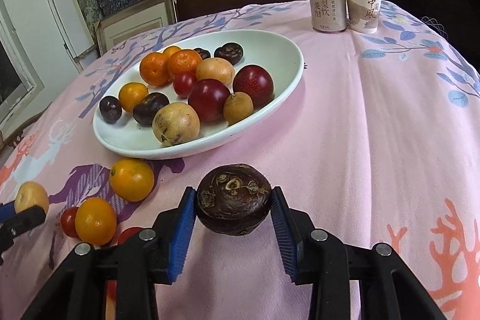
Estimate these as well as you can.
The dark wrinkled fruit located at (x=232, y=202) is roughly 3.7 cm across.
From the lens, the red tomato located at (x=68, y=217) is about 14.3 cm away.
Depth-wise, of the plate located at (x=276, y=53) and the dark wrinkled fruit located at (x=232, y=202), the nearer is the dark wrinkled fruit.
